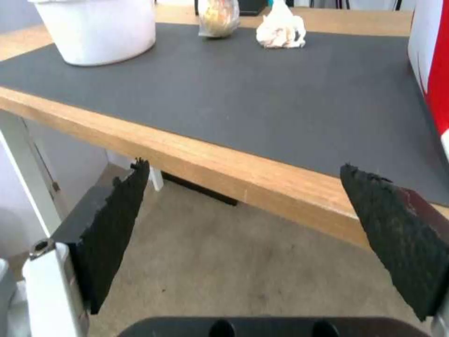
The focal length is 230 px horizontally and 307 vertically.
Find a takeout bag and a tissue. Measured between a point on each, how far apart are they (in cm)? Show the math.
Takeout bag: at (430, 69), depth ~ 20.3 cm
Tissue: at (280, 30), depth ~ 44.0 cm
Gap across the image ~ 15.4 cm
Depth gap = 44.0 - 20.3 = 23.7 cm
Distance = sqrt(gap across the image**2 + depth gap**2) = sqrt(15.4**2 + 23.7**2) = 28.3 cm
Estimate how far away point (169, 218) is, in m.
1.163
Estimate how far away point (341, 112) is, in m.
0.276
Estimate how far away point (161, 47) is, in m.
0.488
